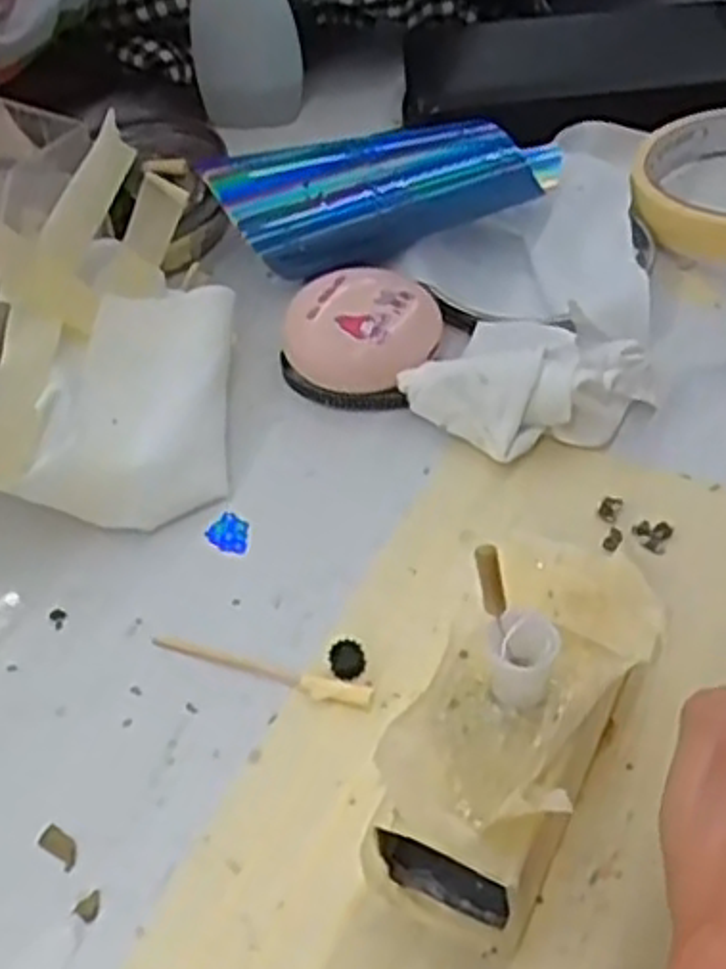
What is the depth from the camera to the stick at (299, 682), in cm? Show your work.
Edges: (155, 644), (373, 694)
Real size across the view ≈ 5.5 cm
Size in pixels = √((373 − 155)² + (694 − 644)²) = 224 px
Focal length ≈ 1080 px
Depth = focal length × real size ÷ size in pixels = 1080 × 5.5 ÷ 224 = 26.5 cm
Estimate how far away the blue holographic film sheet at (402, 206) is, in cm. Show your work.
Edges: (226, 213), (562, 158)
Real size across the view ≈ 11.2 cm
Size in pixels = √((562 − 226)² + (213 − 158)²) = 340 px
Depth = focal length × real size ÷ size in pixels = 1080 × 11.2 ÷ 340 = 35.6 cm
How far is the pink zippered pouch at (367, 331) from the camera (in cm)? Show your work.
Edges: (281, 332), (472, 331)
Real size across the view ≈ 5.9 cm
Size in pixels = √((472 − 281)² + (332 − 331)²) = 191 px
Depth = focal length × real size ÷ size in pixels = 1080 × 5.9 ÷ 191 = 33.4 cm
